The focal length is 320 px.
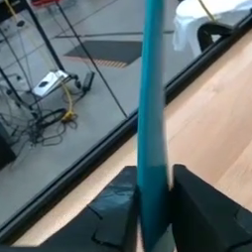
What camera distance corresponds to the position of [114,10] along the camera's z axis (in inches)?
199.67

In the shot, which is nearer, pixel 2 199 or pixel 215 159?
pixel 215 159

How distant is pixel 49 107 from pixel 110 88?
0.625 meters

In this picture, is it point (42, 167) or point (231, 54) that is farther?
point (42, 167)

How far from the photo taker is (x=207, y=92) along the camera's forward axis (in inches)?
18.94

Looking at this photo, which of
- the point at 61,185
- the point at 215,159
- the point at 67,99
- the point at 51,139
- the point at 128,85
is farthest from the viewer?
the point at 67,99

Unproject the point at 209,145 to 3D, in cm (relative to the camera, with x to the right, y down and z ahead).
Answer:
(9.9, 2.3, 38.4)

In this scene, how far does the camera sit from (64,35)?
179.90 inches

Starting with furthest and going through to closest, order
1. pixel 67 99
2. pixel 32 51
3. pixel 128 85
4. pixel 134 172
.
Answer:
pixel 32 51 > pixel 67 99 > pixel 128 85 > pixel 134 172

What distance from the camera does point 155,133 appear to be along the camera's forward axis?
3.49 inches

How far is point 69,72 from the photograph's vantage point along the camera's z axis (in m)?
3.212

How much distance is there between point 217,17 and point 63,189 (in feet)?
4.275

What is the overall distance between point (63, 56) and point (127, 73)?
1.379 m

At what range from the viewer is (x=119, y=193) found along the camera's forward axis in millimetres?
81

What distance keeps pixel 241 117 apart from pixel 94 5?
5427 mm

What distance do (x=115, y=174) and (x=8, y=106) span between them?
9.968ft

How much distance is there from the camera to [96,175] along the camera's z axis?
0.426 meters

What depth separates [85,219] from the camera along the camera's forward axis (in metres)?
0.068

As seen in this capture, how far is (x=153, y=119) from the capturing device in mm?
88

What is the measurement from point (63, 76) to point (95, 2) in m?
3.007

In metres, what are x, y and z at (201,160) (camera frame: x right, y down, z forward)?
(0.087, 0.039, 0.370)

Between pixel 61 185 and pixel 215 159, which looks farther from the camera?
pixel 61 185

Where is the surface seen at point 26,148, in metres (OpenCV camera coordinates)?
(-0.788, 0.176, 2.525)
